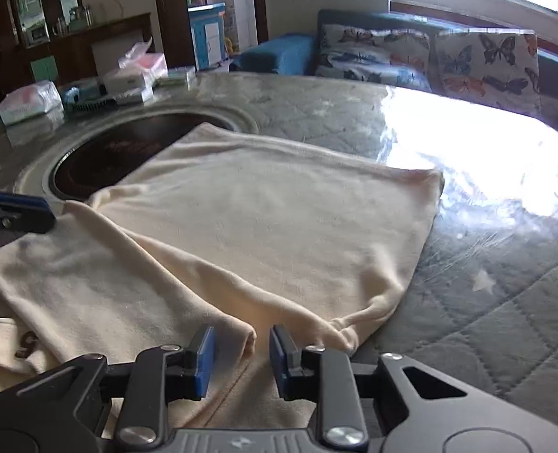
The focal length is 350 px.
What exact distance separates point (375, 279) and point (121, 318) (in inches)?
5.91

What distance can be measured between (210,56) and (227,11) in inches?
40.69

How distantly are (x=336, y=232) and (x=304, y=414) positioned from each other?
0.458ft

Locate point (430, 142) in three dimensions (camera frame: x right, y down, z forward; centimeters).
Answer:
(18.6, -10.4, 39.4)

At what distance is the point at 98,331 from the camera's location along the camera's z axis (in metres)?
0.155

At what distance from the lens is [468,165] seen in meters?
0.349

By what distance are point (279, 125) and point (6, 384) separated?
1.296 ft

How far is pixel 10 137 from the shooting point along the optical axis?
1.690 ft

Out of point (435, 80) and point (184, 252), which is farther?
point (435, 80)

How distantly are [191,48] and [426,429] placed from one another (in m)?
2.988

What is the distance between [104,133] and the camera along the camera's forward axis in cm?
46.3

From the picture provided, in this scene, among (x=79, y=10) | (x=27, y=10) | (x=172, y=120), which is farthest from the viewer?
(x=27, y=10)

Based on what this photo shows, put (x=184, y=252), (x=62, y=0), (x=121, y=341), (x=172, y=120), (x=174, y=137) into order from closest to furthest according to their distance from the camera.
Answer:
1. (x=121, y=341)
2. (x=184, y=252)
3. (x=174, y=137)
4. (x=172, y=120)
5. (x=62, y=0)

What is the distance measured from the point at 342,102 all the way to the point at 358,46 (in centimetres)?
147.8

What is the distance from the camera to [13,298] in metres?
0.178

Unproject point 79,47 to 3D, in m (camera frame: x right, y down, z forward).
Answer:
(-1.268, -1.211, 1.807)

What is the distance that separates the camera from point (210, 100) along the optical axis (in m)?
0.532

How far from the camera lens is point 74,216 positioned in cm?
23.7

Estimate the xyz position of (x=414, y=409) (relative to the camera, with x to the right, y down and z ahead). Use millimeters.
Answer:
(28, 36, 60)

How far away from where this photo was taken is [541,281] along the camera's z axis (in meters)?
0.214

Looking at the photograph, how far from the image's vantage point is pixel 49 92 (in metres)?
0.599

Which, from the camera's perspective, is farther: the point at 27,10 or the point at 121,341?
the point at 27,10

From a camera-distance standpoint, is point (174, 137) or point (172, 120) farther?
point (172, 120)
